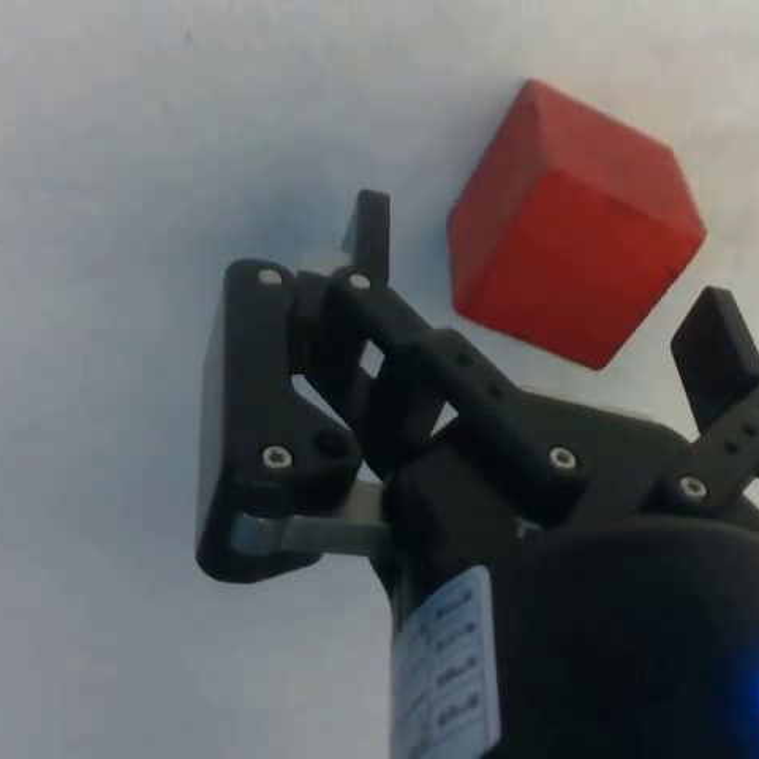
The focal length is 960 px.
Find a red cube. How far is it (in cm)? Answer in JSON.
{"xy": [576, 225], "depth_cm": 23.7}
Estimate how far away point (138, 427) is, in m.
0.35
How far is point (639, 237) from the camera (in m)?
0.24
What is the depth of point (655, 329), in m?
0.32
